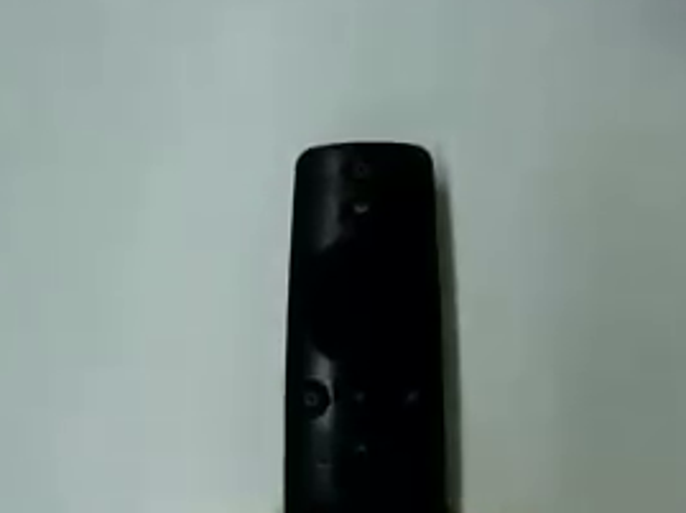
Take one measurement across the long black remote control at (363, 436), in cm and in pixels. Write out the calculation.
Physical size ≈ 3.5 cm
Opposite edges: (286, 436), (445, 436)
Size in pixels = 445 - 286 = 159 px
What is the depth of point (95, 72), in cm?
18.2
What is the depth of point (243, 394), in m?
0.139
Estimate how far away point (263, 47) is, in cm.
17.7
